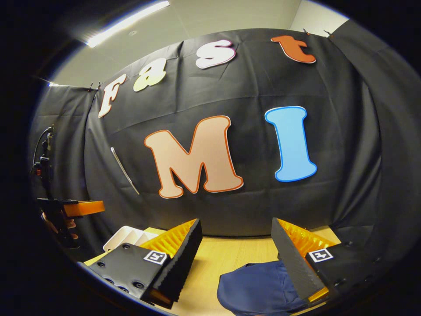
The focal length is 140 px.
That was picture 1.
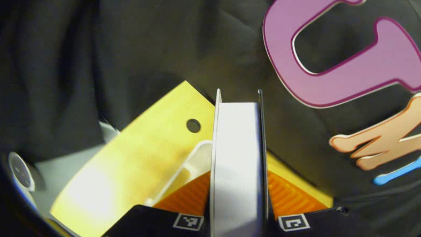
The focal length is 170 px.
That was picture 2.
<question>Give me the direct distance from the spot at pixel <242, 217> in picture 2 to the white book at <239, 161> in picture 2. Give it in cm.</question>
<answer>4.8 centimetres.</answer>
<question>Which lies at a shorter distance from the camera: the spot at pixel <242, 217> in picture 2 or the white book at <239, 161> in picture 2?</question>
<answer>The spot at pixel <242, 217> in picture 2.</answer>
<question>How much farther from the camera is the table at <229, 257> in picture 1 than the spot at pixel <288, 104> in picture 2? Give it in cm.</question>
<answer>6.7 centimetres.</answer>
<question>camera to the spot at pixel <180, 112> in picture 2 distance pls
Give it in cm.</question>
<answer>55.3 centimetres.</answer>
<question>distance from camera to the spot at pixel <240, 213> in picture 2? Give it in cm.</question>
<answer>10.0 centimetres.</answer>
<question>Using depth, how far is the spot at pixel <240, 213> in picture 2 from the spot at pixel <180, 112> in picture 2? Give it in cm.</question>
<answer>47.7 centimetres.</answer>
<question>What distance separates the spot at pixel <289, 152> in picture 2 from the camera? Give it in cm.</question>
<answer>50.4 centimetres.</answer>
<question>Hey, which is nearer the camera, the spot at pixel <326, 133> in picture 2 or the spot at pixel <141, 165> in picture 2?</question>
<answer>The spot at pixel <326, 133> in picture 2.</answer>
